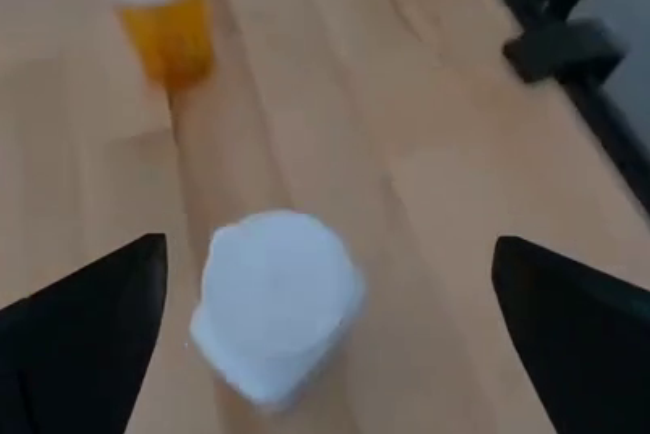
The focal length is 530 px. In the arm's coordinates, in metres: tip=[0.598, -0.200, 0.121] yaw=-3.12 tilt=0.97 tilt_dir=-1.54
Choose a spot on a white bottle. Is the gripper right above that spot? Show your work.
White bottle: pixel (282, 282)
Spot straight below the gripper: (338, 305)
Error right in the image ~ -0.014 m
Error up in the image ~ 0.005 m
Image right, in the arm's axes = (cos(yaw), sin(yaw)) = (cos(-3.12), sin(-3.12)) = (-1.000, -0.022)
Image up, in the arm's axes = (-sin(yaw), cos(yaw)) = (0.022, -1.000)
Move = error right * image right + error up * image up = -0.014 * (-1.000, -0.022) + 0.005 * (0.022, -1.000) = (0.014, -0.005) m
Target = tip + move = (0.598, -0.200) + (0.014, -0.005) = (0.612, -0.205) m
Distance to move = sqrt(0.014**2 + (-0.005)**2) = 0.015 m
Lined up (within 0.02 m)? 0.015 < 0.02, so yes
